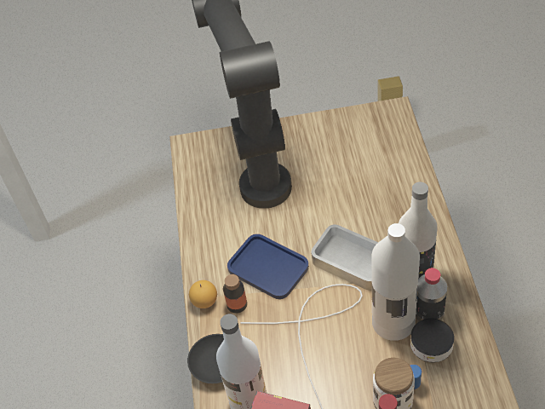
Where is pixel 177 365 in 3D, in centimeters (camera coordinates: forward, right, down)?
(277.5, -31.0, 52.5)

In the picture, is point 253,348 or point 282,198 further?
point 282,198

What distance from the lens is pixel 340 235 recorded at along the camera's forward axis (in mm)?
1888

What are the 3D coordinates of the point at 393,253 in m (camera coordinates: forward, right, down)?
(1.524, 0.218, 0.088)

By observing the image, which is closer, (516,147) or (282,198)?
(282,198)

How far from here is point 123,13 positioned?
3.983 m

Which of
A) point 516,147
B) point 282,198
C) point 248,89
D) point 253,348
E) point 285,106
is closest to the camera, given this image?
point 253,348

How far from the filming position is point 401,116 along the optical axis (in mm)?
2117

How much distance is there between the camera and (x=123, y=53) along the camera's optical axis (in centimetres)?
379.8

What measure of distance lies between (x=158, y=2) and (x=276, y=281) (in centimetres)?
250.4

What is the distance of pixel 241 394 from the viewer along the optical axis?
5.108 ft

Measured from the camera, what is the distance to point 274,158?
1.899m

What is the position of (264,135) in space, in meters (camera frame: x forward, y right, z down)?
(1.812, -0.017, -0.148)

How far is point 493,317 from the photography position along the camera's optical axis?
2778mm

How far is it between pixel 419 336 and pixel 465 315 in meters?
0.126

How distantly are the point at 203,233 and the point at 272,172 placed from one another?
8.29 inches

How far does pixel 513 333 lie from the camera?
107.63 inches

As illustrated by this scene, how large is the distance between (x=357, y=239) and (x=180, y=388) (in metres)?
1.113

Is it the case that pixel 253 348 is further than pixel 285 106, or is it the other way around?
pixel 285 106

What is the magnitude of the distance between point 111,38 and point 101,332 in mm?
1556

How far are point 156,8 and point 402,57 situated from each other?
3.918 ft

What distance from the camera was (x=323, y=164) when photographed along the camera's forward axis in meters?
2.041

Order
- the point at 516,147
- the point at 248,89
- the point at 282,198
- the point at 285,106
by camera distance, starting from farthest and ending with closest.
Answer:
the point at 285,106 > the point at 516,147 > the point at 282,198 > the point at 248,89
